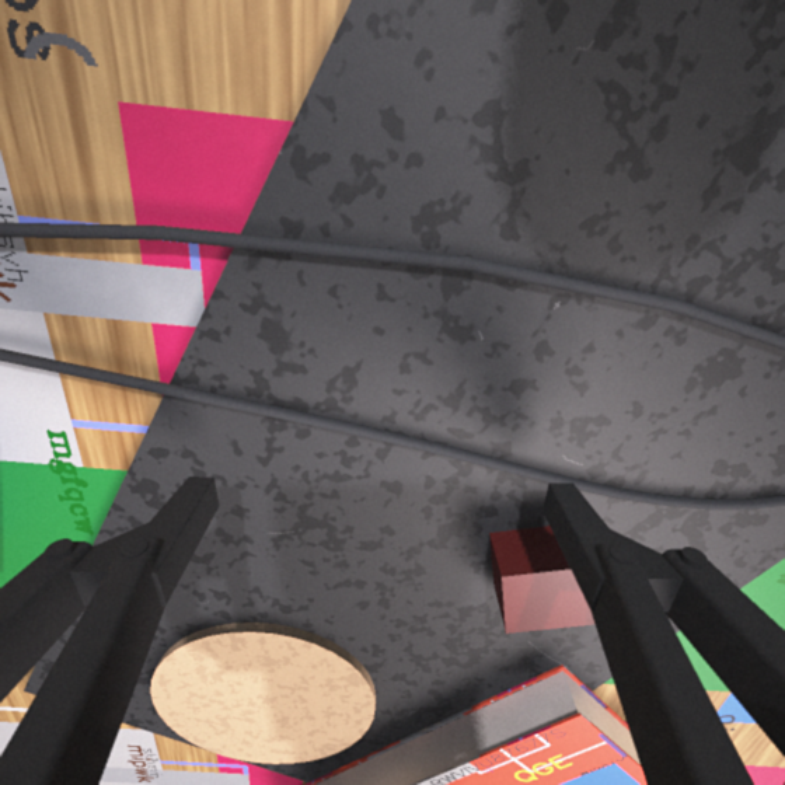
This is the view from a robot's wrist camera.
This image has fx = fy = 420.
Question: Tell me if the coaster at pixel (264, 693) is further right than the fingers.
Answer: no

Question: can u tell if the block is left or right of gripper
Use a full sentence.
Answer: The block lies to the gripper's right.

Question: Gripper aimed at pixel (729, 460), within 4cm?
Answer: no

Question: how far should the hand go to the side and up or down to be in front of pixel (513, 65)
Use a full sentence.
Answer: Before approaching pixel (513, 65), the arm must first move 2.8cm to the right and 9.7cm up.

Question: Would the gripper still be short of the coaster after advancing 3cm in the direction it points?
Answer: no

